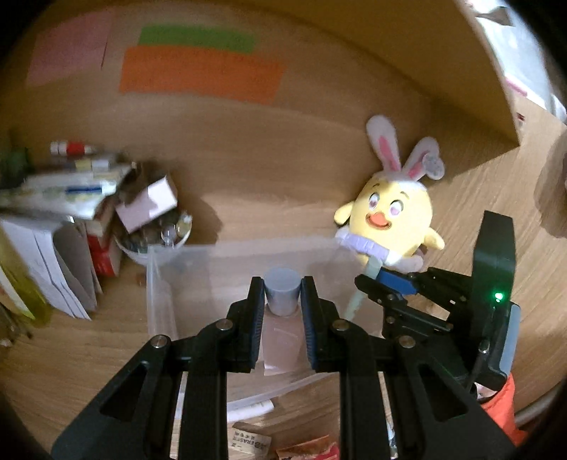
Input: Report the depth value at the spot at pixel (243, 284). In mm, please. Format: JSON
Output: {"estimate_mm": 284}
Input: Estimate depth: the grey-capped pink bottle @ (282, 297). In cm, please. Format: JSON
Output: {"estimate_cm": 11.6}
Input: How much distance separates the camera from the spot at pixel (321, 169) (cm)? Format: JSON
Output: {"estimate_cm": 36.1}
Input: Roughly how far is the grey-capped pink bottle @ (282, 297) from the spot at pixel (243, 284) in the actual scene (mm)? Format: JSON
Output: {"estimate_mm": 180}
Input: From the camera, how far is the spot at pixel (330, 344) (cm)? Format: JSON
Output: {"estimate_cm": 7.1}
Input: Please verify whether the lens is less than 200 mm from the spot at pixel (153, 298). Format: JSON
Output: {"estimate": true}
